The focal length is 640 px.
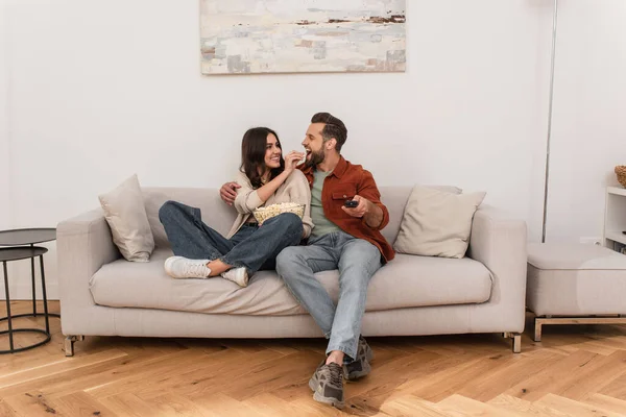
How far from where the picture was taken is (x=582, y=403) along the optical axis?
2.36 metres

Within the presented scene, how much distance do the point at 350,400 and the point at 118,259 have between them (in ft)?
4.57

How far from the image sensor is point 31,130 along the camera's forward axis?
3756 millimetres

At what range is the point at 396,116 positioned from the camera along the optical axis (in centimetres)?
373

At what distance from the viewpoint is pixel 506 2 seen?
12.1 feet

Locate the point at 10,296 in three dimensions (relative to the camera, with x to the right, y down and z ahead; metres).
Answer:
(-1.83, 0.53, 3.90)

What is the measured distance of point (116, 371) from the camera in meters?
2.71

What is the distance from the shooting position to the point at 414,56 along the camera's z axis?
145 inches

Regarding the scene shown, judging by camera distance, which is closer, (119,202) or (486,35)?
(119,202)

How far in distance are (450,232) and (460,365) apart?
66cm

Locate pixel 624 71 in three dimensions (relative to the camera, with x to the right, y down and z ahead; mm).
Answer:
(1813, -799, 3748)

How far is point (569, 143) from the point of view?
12.4ft

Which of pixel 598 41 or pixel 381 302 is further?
pixel 598 41

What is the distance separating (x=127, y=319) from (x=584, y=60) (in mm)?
2882

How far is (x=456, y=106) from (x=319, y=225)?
3.97ft

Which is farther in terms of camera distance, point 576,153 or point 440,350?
point 576,153

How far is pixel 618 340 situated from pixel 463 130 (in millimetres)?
1399

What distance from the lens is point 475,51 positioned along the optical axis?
3.70 m

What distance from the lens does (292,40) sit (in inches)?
143

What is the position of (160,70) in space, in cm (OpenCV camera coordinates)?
(-88, -80, 371)

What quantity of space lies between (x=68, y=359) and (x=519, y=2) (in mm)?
3038
